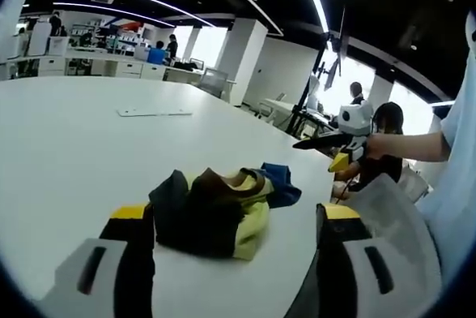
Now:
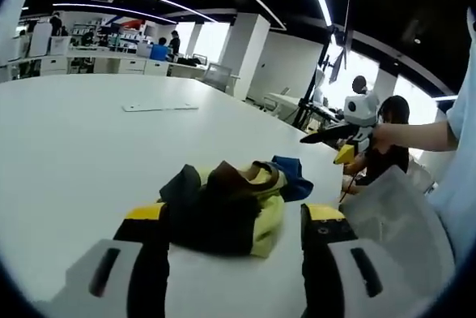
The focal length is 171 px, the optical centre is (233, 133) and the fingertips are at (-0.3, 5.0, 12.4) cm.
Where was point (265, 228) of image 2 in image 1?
[249, 232]
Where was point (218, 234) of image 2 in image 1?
[203, 236]
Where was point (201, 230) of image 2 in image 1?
[188, 233]
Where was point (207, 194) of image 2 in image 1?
[192, 199]
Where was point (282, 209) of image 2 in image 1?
[268, 215]
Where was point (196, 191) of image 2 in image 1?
[183, 195]
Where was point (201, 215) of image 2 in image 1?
[188, 218]
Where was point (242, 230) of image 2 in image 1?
[226, 234]
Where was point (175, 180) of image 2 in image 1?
[163, 185]
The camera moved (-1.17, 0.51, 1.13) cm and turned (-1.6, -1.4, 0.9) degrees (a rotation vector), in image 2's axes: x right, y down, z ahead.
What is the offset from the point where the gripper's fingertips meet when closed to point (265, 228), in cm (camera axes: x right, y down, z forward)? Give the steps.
Match in image 1: (249, 232)
Lens distortion: too large to triangulate
Depth ~ 18.7 cm
Right of the camera ~ 4.1 cm
Down from the camera ~ 11.9 cm
Offset = (right, down, depth) - fingertips = (4.1, 11.9, 18.7) - (-0.3, 5.0, 12.4) = (4.4, 6.9, 6.3) cm
Between the fingers? no
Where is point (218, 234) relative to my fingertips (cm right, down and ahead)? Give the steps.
Match in image 1: (203, 236)
Lens distortion: too large to triangulate
Depth ~ 17.6 cm
Right of the camera ~ -1.8 cm
Down from the camera ~ 11.9 cm
Offset = (right, down, depth) - fingertips = (-1.8, 11.9, 17.6) - (-0.3, 5.0, 12.4) = (-1.5, 6.9, 5.2) cm
Between the fingers? no
